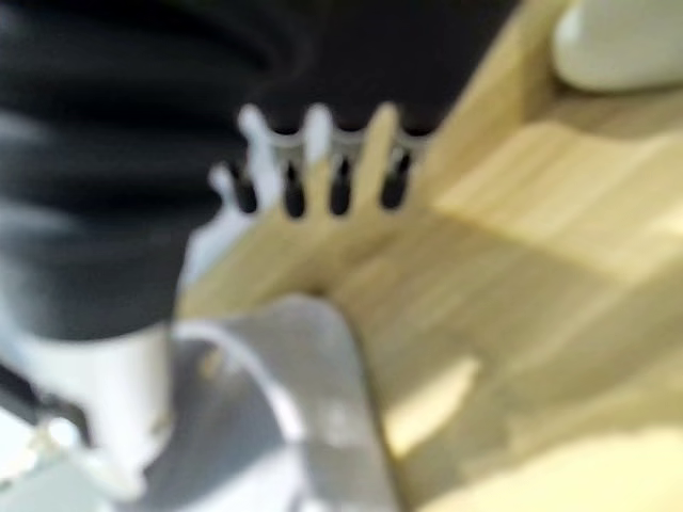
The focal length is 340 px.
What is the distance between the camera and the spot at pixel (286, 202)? About 14.4 centimetres.
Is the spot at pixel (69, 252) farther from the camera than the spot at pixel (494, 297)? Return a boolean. False
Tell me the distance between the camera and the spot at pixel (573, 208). About 17.0 centimetres.
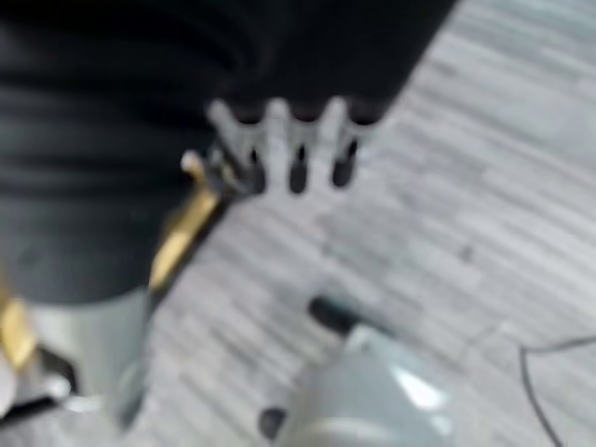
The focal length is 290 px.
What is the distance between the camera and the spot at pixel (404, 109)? About 65.7 centimetres.
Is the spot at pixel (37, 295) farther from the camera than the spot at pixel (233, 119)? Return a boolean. False
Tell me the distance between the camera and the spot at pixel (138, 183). About 7.0 centimetres.
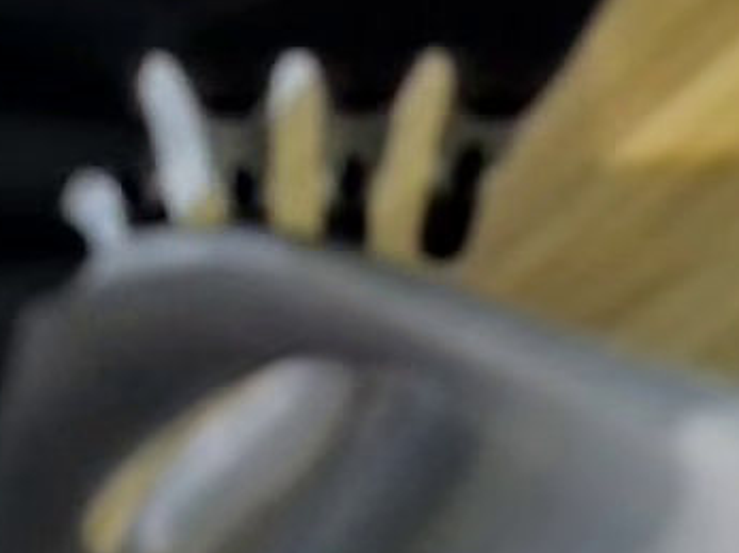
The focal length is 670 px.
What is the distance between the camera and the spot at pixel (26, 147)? About 6.3 centimetres.
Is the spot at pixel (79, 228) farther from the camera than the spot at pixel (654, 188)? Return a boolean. False
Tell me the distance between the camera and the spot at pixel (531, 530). About 10.9 centimetres.
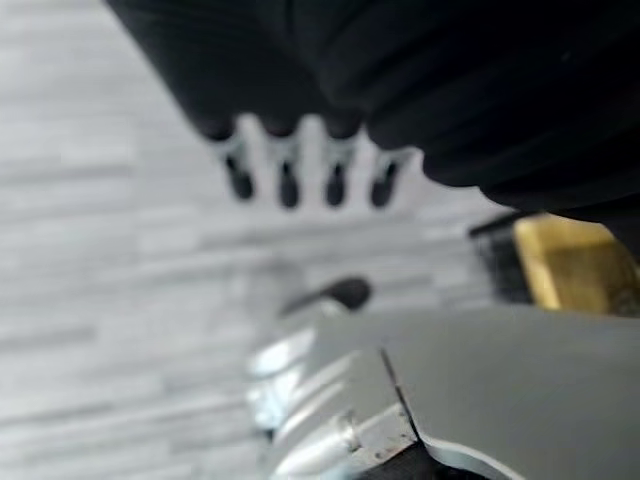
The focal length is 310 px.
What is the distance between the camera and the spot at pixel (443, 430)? About 8.9 centimetres.
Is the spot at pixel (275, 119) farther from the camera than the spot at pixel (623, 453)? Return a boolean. True
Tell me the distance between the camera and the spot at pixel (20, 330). About 49.3 centimetres.
